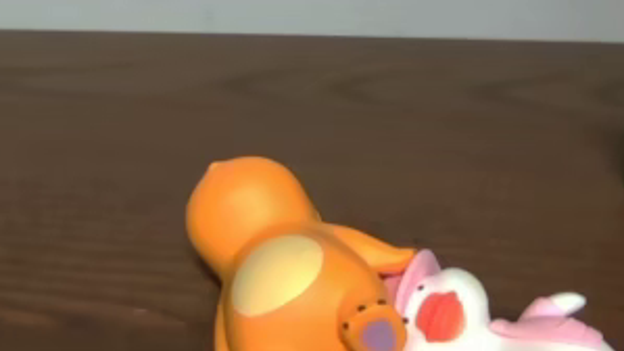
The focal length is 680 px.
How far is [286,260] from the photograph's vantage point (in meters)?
0.262

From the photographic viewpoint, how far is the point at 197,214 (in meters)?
0.318

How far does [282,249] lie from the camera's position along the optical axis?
26.7 cm

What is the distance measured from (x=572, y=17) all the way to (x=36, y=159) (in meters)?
0.469

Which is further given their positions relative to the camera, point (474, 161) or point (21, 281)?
point (474, 161)

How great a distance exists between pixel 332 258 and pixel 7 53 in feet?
1.371

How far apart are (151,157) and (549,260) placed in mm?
248

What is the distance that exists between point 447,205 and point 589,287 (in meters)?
0.090

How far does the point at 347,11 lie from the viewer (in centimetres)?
60.1

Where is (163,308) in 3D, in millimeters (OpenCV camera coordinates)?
(-73, 65, 331)

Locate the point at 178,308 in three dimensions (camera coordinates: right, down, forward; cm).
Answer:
(-6.6, 6.5, 33.2)

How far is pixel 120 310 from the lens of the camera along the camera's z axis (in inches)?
12.93

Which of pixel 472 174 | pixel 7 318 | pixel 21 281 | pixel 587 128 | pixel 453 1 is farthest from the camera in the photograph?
pixel 453 1

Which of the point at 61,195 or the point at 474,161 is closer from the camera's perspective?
the point at 61,195

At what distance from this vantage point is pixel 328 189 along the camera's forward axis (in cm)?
42.0

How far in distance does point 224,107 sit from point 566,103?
260 mm

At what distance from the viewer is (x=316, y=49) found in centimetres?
58.9

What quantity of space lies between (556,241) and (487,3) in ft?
0.932

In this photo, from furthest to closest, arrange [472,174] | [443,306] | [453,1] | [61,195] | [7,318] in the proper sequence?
[453,1] > [472,174] > [61,195] > [7,318] > [443,306]

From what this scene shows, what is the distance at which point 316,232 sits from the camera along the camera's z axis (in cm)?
28.4

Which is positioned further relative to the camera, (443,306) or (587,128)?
(587,128)

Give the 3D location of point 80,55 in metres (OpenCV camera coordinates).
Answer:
(-0.196, -0.101, 0.557)

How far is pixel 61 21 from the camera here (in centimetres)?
59.5
